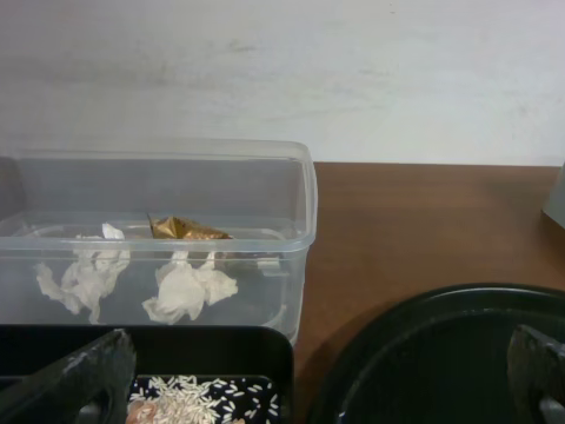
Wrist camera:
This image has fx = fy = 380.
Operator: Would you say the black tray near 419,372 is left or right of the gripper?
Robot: Looks like right.
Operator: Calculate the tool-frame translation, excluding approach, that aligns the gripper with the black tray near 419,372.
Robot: Go 2.8 in to the right and 6.3 in down.
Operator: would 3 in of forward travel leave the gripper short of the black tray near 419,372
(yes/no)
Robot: yes
